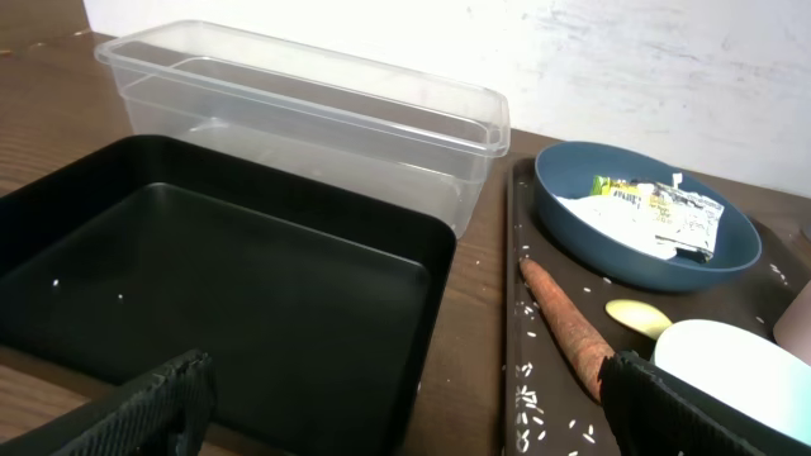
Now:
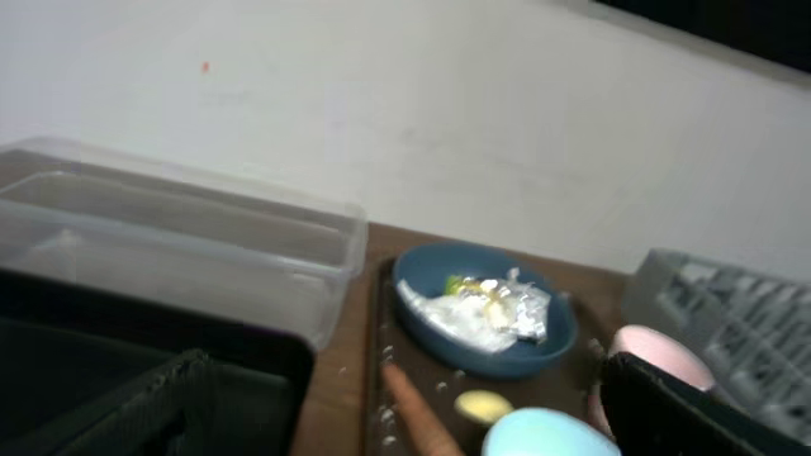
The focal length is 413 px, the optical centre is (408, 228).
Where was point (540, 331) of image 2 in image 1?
[709, 245]
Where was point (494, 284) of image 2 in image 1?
[652, 188]
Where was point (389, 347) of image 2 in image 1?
[526, 247]
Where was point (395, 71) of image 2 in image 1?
out of view
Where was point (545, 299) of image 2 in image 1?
[716, 210]
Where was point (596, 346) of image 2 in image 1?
[776, 273]
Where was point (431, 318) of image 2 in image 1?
[577, 215]
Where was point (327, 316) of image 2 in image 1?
[465, 203]
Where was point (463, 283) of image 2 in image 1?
[614, 184]
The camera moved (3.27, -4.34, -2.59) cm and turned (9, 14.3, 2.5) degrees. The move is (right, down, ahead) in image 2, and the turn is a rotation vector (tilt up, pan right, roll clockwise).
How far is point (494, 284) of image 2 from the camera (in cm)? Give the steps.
Match in image 1: (652, 188)
Lens distortion: small
Corrected for the turn = (652, 188) rotated by (-9, -14.3, -2.5) degrees = (527, 247)
Shift in y = 247 - 284 = -37 px
Pixels from centre = 247 - 228 = 19 px
Depth = (focal length * move down - pixels from centre * move ahead) / shift = (413 * (-4.34) - 19 * (-2.59)) / (-37) = (-1792.42 - (-49.21)) / (-37) = -1743.21 / (-37) = 47.1 cm
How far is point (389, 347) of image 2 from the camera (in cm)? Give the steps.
Match in image 1: (526, 247)
Lens distortion: small
Corrected for the turn = (526, 247) rotated by (-9, -14.3, -2.5) degrees = (423, 308)
Shift in y = 308 - 347 = -39 px
Pixels from centre = 308 - 228 = 80 px
Depth = (focal length * move down - pixels from centre * move ahead) / shift = (413 * (-4.34) - 80 * (-2.59)) / (-39) = (-1792.42 - (-207.2)) / (-39) = -1585.22 / (-39) = 40.6 cm
